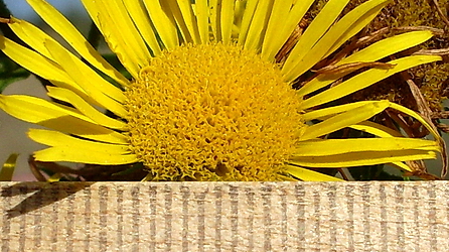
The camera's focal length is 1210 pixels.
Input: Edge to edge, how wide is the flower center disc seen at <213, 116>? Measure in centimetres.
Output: 1.6 centimetres
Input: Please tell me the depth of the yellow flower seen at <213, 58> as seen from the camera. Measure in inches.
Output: 4.5 inches
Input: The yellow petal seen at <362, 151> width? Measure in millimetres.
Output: 2 millimetres
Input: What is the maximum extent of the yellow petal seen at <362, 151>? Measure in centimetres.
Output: 1.3 centimetres
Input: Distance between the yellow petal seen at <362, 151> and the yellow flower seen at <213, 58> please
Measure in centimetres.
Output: 1.7 centimetres
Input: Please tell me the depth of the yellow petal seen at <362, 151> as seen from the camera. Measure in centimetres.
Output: 10.7 centimetres
